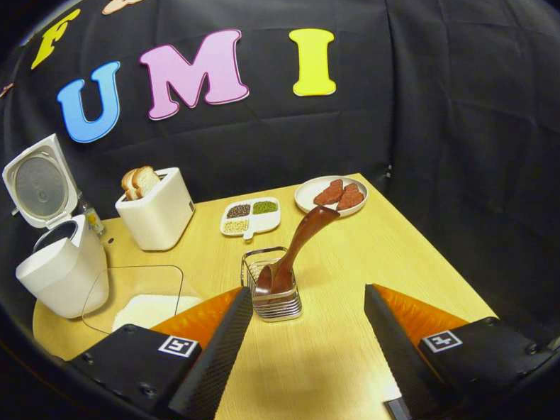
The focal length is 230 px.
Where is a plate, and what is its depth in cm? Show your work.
Position in the image: (261, 220)
Endpoints: (219, 225), (280, 213)
Apparent size = √((280 - 219)² + (225 - 213)²) = 62 px
Real size ≈ 16.4 cm
Depth = focal length × real size / apparent size = 230 × 16.4 / 62 = 60.8 cm
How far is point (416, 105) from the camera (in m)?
0.716
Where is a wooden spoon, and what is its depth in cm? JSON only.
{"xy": [273, 279], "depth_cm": 28.6}
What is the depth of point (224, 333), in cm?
8.2
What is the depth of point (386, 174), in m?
0.948
